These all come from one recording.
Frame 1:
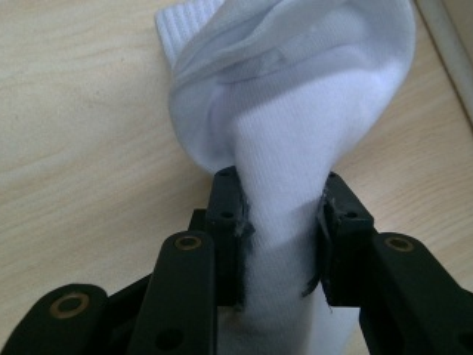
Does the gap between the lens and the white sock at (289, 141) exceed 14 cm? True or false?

False.

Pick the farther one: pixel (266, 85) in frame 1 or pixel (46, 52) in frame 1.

Pixel (46, 52) in frame 1.

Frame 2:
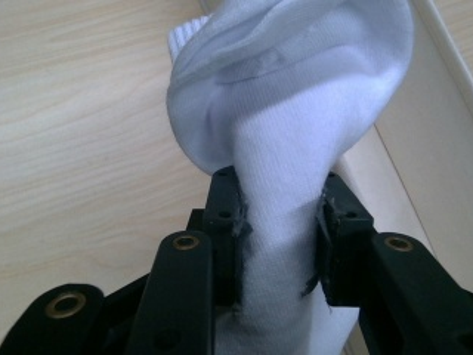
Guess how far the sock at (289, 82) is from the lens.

9.1 cm.

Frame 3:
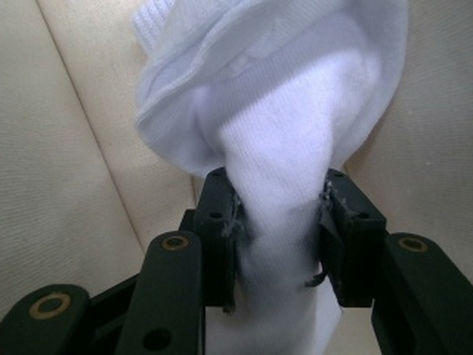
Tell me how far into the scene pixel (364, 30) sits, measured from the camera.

9.4 cm.

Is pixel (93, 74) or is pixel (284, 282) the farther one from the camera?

Pixel (93, 74).

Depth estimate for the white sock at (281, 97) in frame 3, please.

8.6 cm.

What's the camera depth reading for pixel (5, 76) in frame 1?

11.7 cm.

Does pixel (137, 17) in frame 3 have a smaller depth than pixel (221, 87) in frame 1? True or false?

False.

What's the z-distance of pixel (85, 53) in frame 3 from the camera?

13.9 cm.

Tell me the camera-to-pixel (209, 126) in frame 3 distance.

9.3 cm.

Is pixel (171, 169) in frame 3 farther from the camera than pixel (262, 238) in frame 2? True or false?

True.

